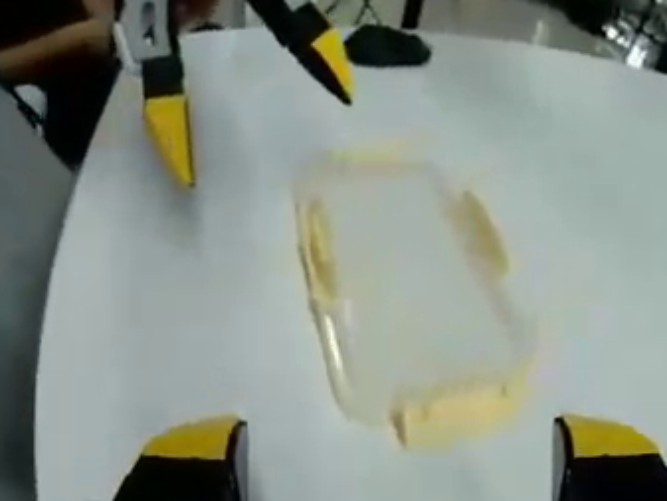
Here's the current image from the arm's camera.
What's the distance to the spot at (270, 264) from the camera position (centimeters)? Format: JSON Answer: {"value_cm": 23.6}
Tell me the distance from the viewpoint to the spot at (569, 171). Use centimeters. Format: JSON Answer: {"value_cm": 32.7}
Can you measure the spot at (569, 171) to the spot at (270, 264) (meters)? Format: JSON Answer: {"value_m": 0.273}
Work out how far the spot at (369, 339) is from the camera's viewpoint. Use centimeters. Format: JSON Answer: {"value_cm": 20.9}
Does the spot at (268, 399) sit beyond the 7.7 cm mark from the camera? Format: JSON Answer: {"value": true}
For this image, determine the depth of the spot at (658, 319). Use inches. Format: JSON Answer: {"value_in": 8.9}
